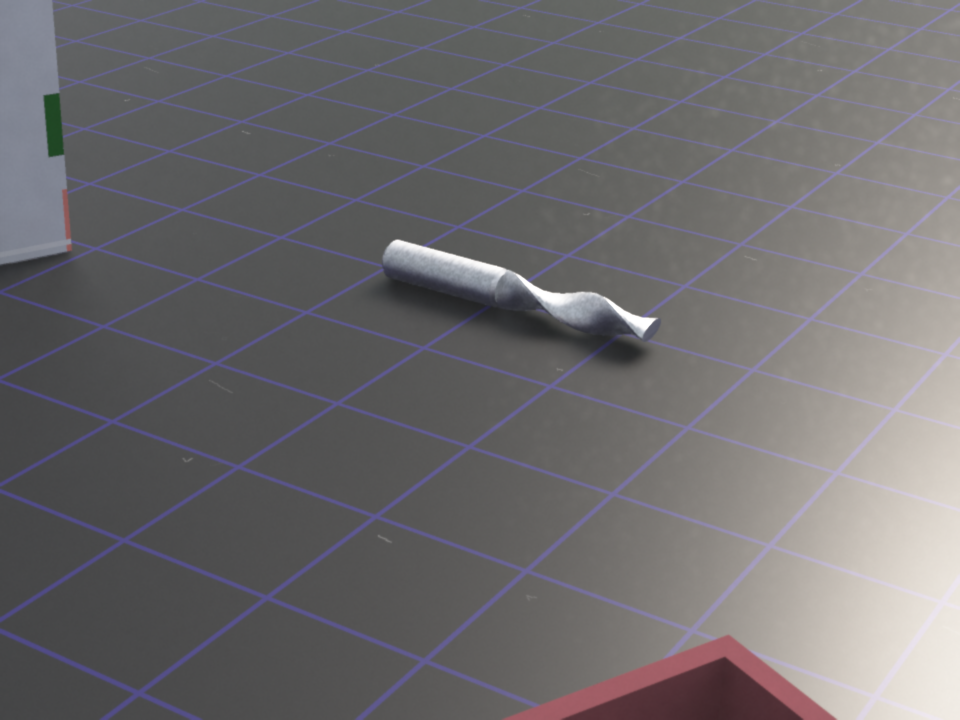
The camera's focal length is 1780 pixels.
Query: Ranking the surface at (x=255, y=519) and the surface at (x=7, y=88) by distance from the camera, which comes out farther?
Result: the surface at (x=7, y=88)
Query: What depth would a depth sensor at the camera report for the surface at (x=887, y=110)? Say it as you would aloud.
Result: seventy-two centimetres
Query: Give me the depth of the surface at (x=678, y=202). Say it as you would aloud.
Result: sixty-two centimetres
